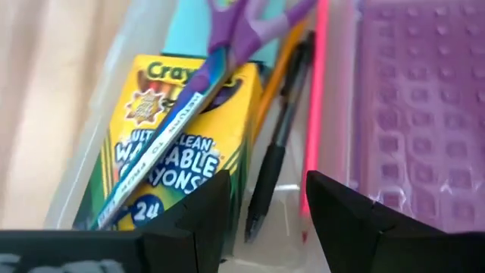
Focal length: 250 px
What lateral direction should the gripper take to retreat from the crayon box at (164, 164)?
right

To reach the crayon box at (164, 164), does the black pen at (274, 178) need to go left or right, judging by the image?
left

